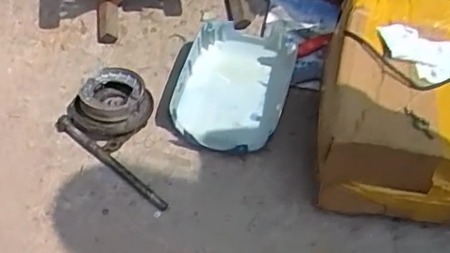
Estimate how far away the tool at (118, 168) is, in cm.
89.3
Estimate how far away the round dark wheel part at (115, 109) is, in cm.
93.3
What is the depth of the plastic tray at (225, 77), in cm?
95.2
